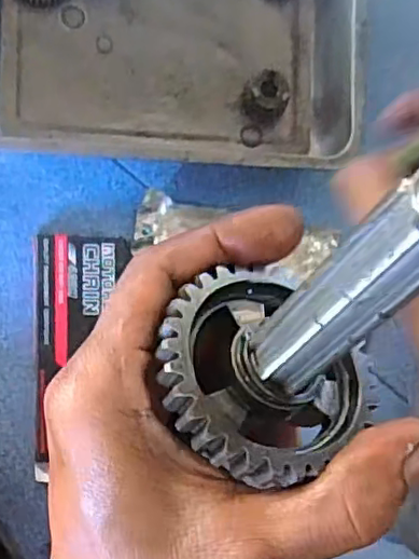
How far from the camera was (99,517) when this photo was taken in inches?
6.15

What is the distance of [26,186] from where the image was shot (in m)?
0.681

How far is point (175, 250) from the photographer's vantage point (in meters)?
0.182

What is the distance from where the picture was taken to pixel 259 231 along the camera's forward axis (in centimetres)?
18.7

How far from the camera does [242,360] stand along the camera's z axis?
16.8 cm

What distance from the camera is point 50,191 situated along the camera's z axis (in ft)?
2.243

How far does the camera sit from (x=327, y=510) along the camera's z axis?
5.95 inches

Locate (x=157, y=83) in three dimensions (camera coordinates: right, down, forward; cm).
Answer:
(-5.8, -19.1, 72.4)

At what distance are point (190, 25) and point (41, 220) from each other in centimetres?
25.6

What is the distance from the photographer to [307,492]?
15.5cm

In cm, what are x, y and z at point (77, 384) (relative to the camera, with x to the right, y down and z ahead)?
(-3.4, 2.7, 16.0)

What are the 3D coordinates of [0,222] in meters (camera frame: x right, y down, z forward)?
(-0.216, -0.053, 0.670)

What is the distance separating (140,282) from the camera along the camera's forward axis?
176mm
